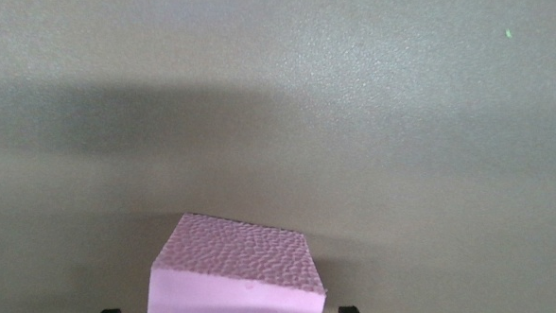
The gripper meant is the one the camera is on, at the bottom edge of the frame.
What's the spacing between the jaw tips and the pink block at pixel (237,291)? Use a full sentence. The straight-line distance between the gripper tips and the pink block at pixel (237,291) is 4.6 centimeters.
